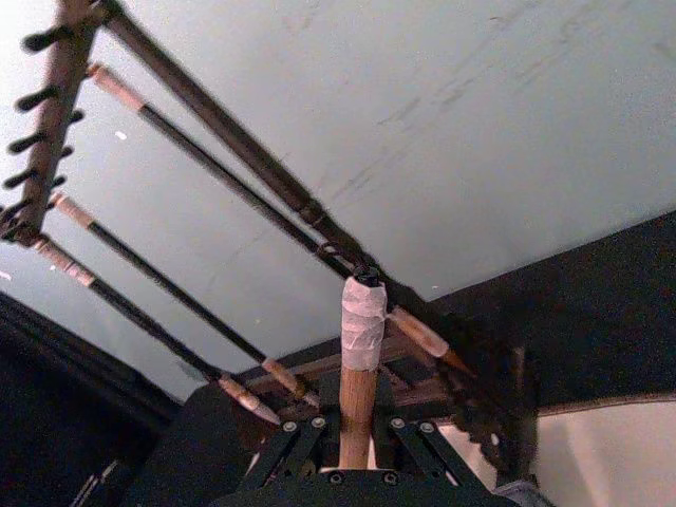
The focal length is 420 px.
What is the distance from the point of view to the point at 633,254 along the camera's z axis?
0.297 meters

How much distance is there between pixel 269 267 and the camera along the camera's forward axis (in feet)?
1.724

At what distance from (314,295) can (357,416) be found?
1.290 feet

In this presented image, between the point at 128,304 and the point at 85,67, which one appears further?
the point at 128,304

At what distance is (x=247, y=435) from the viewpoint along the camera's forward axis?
398mm

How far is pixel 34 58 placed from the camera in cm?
42.0

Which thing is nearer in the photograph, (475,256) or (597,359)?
(597,359)

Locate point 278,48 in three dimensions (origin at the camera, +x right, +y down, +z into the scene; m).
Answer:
(-0.044, -0.160, 0.320)

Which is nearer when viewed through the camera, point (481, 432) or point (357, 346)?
point (357, 346)

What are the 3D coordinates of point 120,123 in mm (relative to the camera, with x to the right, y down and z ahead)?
(-228, -139, 438)

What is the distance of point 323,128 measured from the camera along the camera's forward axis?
0.357 m

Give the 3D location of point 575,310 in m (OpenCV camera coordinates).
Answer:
(0.176, 0.041, 0.304)

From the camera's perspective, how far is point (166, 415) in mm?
985

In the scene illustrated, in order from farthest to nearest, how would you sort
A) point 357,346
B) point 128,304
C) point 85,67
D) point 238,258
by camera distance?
point 238,258, point 128,304, point 85,67, point 357,346

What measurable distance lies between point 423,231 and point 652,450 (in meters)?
0.238

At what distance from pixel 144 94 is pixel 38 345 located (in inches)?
30.06

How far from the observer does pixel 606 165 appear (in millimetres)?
297

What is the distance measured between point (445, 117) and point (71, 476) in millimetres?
1016

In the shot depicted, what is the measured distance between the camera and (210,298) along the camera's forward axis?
0.628 metres

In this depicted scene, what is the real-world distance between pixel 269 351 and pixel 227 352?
0.106 meters

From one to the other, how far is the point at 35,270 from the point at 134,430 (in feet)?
1.415

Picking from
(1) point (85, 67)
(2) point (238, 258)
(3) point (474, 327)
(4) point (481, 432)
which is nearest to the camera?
(1) point (85, 67)

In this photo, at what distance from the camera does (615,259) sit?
30.6cm
